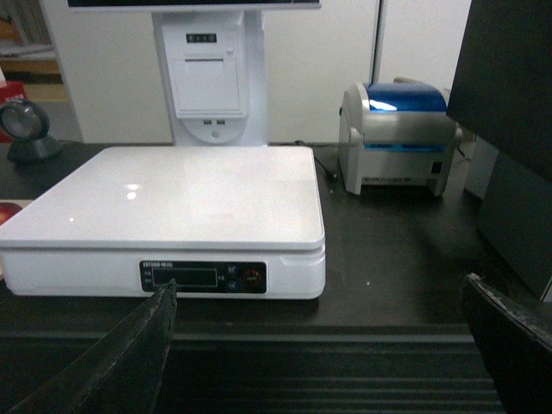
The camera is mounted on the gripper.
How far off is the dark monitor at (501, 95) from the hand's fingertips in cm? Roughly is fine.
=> 39 cm
